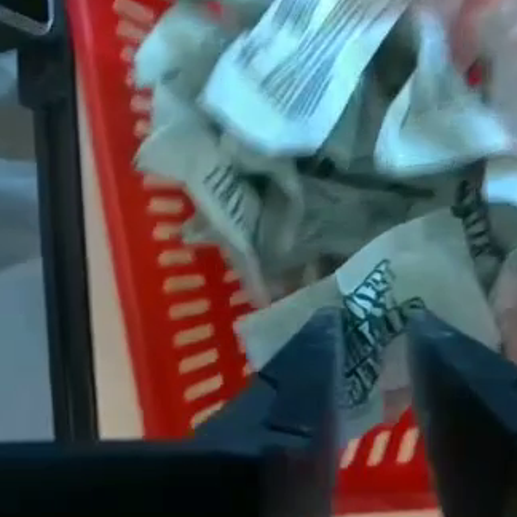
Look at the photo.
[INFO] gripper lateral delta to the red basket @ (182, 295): 50mm left
